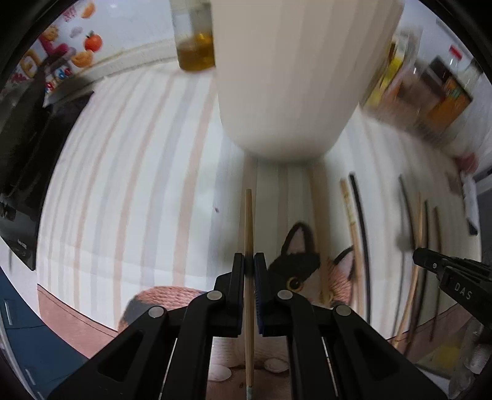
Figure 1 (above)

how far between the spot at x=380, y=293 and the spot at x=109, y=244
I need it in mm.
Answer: 312 millimeters
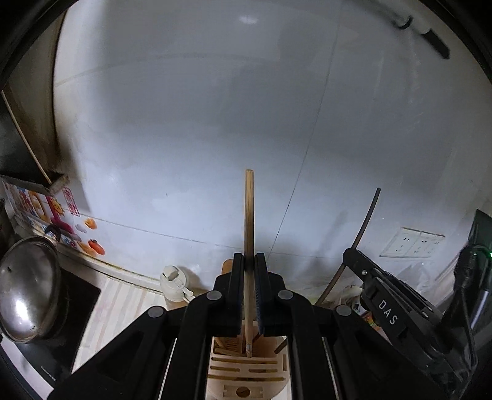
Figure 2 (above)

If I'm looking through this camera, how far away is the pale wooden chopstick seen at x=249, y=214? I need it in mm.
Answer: 127 millimeters
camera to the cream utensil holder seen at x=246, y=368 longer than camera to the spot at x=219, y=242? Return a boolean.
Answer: False
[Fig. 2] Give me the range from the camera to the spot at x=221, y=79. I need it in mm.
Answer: 170 millimeters
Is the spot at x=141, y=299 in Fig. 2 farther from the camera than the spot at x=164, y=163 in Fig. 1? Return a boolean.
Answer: True
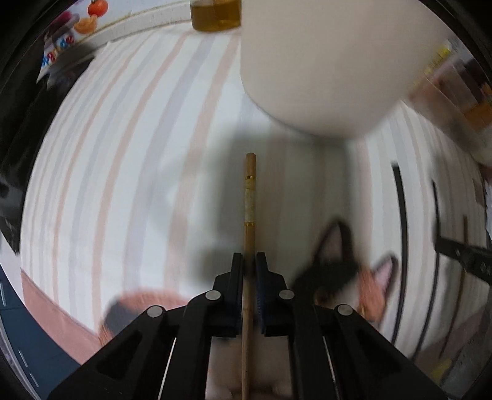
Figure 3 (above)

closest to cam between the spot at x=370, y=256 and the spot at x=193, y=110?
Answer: The spot at x=370, y=256
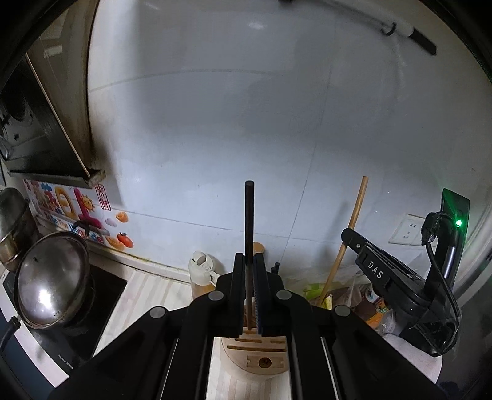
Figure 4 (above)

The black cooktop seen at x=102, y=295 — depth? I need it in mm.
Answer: 387 millimeters
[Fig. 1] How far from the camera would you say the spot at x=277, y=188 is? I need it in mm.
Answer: 191 millimeters
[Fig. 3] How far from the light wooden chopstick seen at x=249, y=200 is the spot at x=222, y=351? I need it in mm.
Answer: 111 millimeters
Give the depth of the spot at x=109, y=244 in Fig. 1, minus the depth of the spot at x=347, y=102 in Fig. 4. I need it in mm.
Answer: -42 millimeters
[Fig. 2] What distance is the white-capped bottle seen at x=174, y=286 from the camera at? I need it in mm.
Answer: 305 millimeters
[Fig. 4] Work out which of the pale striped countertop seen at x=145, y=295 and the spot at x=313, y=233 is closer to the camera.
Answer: The spot at x=313, y=233
